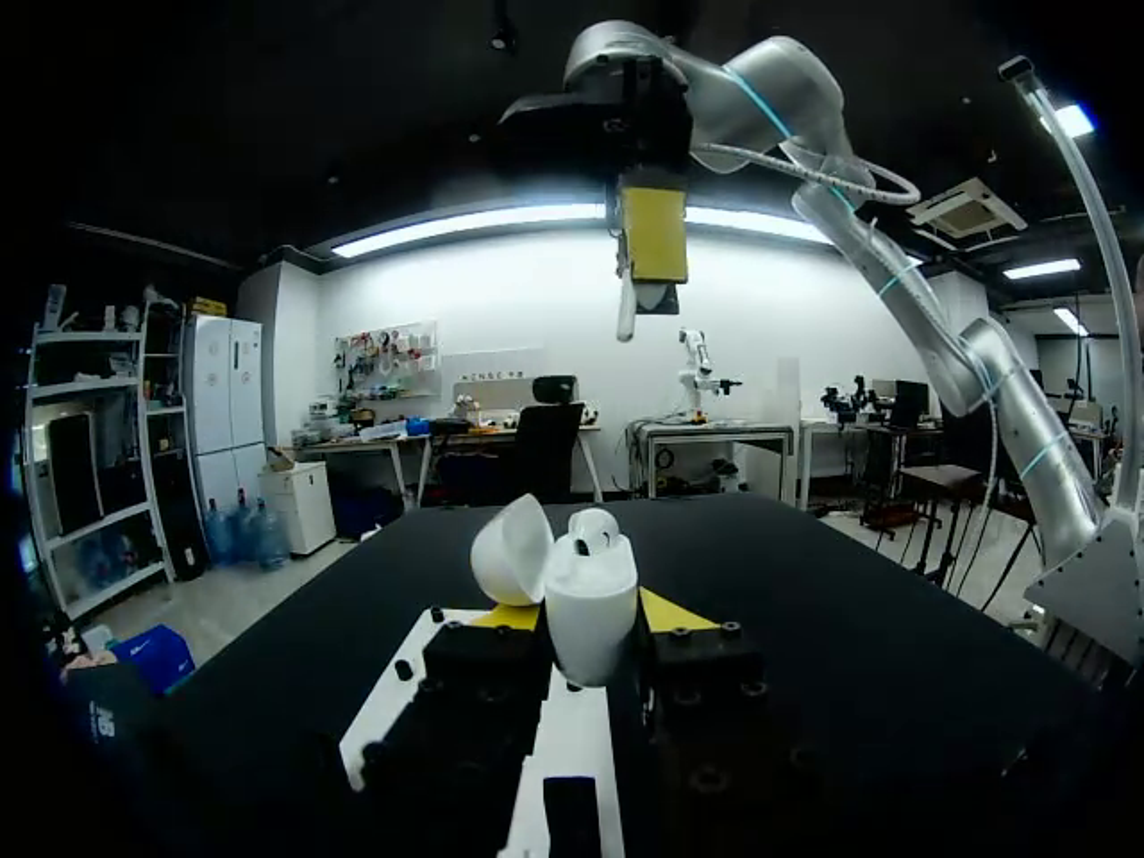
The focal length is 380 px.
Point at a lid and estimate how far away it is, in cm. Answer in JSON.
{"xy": [512, 549], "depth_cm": 10.8}
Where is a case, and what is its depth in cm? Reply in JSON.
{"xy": [585, 608], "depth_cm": 9.9}
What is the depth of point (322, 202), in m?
2.195
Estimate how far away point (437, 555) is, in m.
0.449
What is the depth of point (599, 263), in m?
2.968
